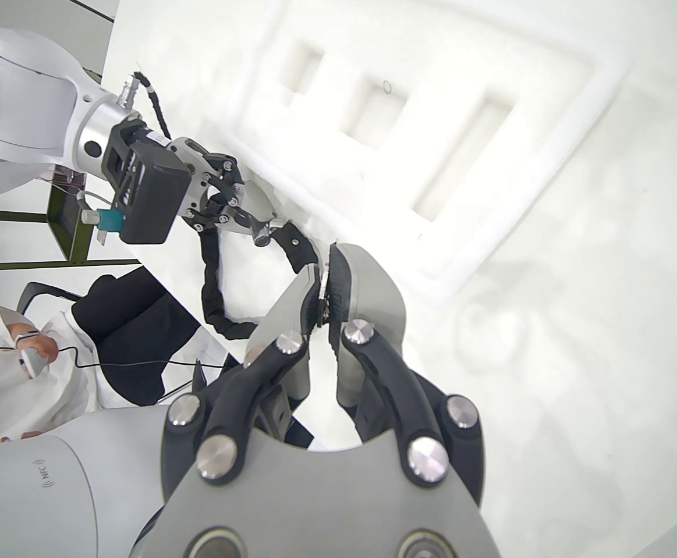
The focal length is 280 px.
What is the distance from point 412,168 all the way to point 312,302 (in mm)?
166

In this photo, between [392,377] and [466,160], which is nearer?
[392,377]

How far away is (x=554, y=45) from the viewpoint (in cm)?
16.6

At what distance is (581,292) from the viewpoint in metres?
0.206

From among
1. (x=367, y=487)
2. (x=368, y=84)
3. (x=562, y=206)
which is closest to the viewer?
(x=367, y=487)

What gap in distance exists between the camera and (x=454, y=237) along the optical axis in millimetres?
214

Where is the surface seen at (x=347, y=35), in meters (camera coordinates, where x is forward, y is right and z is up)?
(0.235, 0.007, 0.218)

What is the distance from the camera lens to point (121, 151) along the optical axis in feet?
0.659

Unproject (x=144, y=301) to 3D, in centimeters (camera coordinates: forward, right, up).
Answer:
(77.8, -56.1, -6.6)

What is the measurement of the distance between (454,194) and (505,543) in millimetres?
323

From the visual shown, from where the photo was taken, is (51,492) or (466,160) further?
(51,492)

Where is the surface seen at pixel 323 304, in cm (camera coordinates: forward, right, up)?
(12.2, -0.7, -1.2)

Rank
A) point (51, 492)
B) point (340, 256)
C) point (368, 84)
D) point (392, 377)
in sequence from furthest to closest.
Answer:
1. point (51, 492)
2. point (368, 84)
3. point (340, 256)
4. point (392, 377)

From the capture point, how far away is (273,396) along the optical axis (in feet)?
0.264

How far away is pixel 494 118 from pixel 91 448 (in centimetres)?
57.0

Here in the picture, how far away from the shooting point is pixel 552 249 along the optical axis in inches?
8.32

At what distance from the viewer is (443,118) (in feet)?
0.683

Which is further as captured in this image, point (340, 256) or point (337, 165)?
point (337, 165)

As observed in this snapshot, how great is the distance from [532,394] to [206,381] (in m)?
0.842

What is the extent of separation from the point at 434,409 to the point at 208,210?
0.300m

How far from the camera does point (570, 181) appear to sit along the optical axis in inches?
7.81

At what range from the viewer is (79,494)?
0.965 feet

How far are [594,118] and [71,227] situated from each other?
5.048 ft
